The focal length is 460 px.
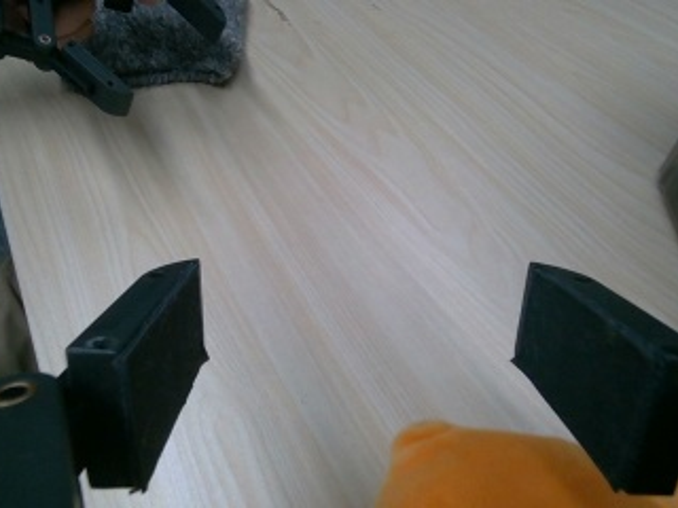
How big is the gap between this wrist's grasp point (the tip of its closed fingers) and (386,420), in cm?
12.9

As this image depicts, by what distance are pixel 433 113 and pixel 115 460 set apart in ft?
1.06

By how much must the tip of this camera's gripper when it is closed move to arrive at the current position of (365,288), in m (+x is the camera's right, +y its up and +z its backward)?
(0.011, -0.013, -0.146)

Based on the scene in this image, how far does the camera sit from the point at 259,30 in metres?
0.41

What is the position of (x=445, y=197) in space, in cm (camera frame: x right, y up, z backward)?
(6.8, 3.6, -29.6)

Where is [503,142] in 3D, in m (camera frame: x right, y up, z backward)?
(0.114, 0.078, -0.326)

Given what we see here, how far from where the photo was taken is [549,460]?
0.14 m

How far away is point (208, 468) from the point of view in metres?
0.20

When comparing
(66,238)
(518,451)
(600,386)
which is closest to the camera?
(600,386)

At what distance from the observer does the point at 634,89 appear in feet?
1.18

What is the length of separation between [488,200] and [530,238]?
3.6cm

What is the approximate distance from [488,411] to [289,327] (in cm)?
10.6

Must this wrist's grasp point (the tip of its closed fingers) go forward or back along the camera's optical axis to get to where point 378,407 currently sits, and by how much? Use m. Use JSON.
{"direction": "forward", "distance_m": 0.109}

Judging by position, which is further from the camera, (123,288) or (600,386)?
(123,288)

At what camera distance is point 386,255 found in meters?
0.27

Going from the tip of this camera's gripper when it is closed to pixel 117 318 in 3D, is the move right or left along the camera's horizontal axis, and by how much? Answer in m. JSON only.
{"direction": "left", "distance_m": 0.038}

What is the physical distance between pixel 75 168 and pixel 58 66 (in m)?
0.09

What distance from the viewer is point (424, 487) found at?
144 mm

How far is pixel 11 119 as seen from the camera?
337mm

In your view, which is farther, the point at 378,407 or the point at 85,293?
the point at 85,293

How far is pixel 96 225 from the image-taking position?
281 mm

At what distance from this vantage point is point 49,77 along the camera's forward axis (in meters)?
0.37

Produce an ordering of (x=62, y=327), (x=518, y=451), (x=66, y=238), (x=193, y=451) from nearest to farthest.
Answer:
(x=518, y=451), (x=193, y=451), (x=62, y=327), (x=66, y=238)

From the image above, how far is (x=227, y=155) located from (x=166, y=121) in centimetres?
6.3

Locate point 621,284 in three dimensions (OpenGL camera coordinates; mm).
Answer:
(156, -17, -262)

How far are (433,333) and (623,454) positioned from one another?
0.560 ft

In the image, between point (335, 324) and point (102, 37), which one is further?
point (102, 37)
